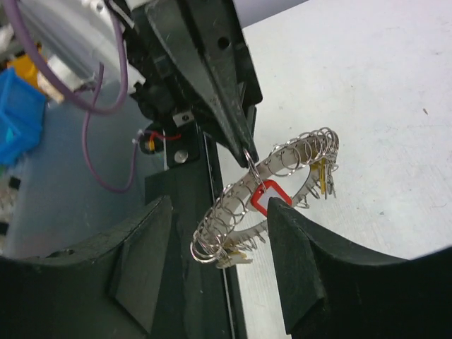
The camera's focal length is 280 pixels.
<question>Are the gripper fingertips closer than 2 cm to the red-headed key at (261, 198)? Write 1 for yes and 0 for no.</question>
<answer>0</answer>
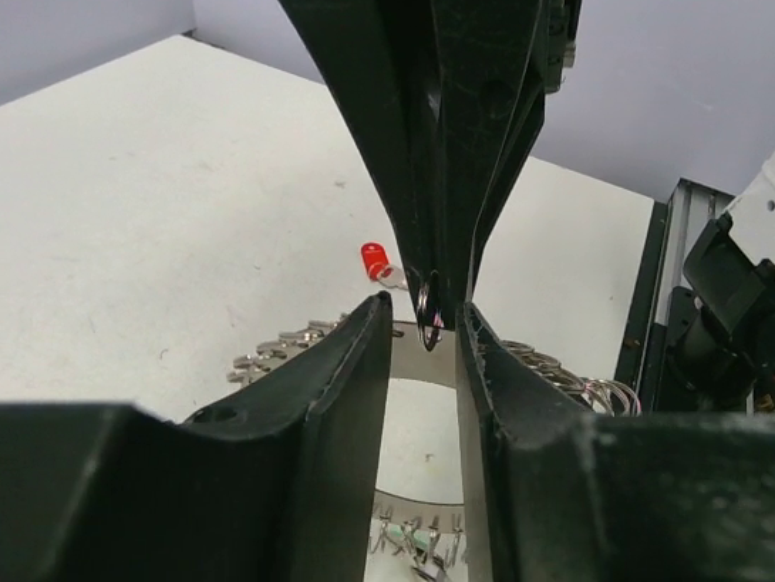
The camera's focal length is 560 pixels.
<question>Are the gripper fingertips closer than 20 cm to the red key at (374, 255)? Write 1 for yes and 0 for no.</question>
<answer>0</answer>
